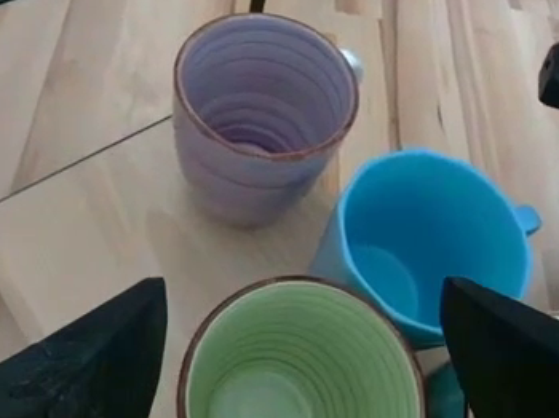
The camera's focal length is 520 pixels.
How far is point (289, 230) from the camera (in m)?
0.32
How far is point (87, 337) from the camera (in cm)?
7.6
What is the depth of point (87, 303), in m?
0.28
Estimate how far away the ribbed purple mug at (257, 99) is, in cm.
27.0
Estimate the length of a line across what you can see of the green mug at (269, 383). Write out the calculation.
Real size ≈ 8.7 cm
Opposite edges: (179, 384), (420, 382)
Size in pixels = √((420 - 179)² + (384 - 382)²) = 241 px
